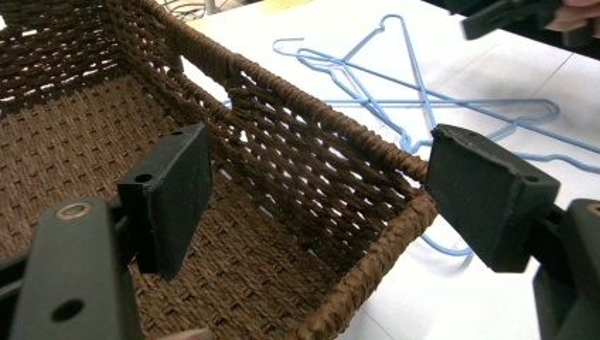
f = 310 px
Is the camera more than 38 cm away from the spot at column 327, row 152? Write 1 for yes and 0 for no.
0
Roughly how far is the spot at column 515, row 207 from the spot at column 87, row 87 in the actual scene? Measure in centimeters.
40.4
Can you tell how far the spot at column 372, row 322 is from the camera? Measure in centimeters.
19.9
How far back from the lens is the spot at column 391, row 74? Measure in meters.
0.411
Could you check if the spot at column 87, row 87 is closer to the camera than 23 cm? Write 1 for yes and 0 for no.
0
